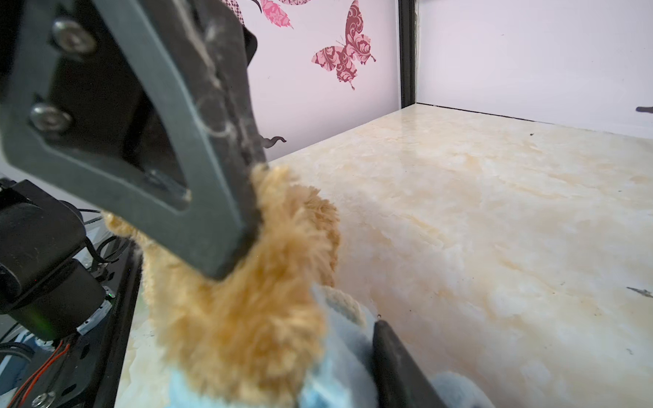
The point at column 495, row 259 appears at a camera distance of 0.254 m.
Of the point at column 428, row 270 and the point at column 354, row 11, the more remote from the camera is the point at column 354, row 11.
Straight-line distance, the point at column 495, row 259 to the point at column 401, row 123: 0.423 m.
